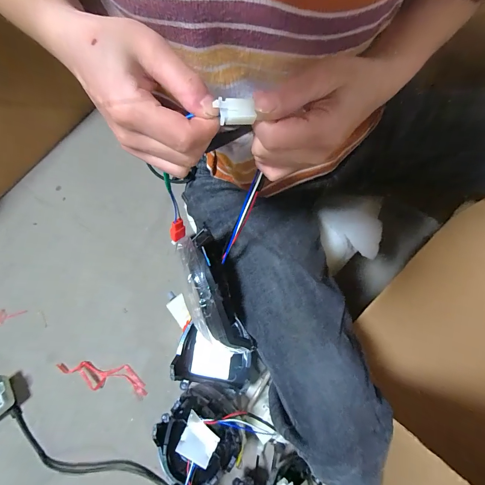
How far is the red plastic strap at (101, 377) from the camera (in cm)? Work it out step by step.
Edges: (58, 368), (143, 381)
Physical span ≈ 20.3 cm
Span in the image = √((143 − 58)² + (381 − 368)²) = 86 px
Focal length ≈ 280 px
Depth = focal length × physical span / span in the image = 280 × 20.3 / 86 = 66.1 cm
